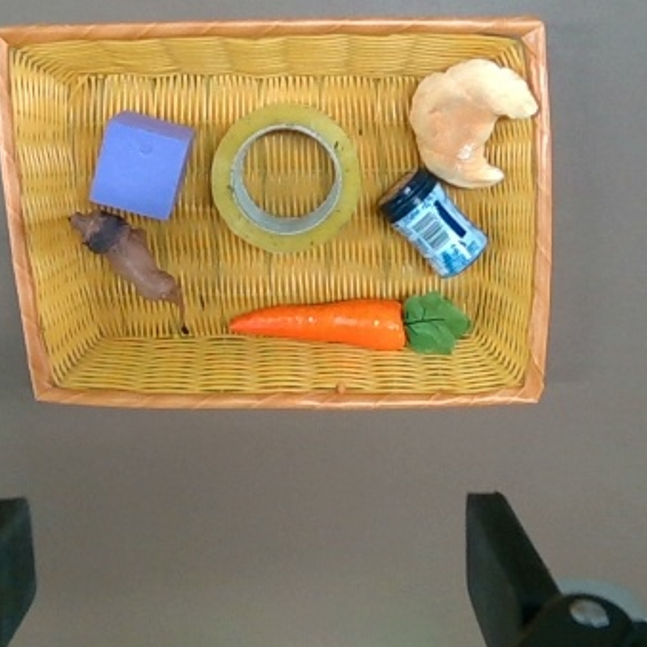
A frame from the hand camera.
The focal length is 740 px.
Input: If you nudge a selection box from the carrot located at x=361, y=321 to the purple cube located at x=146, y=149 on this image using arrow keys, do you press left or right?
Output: left
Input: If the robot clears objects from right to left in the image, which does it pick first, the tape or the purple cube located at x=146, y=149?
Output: the tape
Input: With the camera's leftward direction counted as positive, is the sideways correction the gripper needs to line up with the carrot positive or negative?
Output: negative
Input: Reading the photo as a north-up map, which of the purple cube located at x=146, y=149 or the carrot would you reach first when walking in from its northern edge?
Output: the purple cube
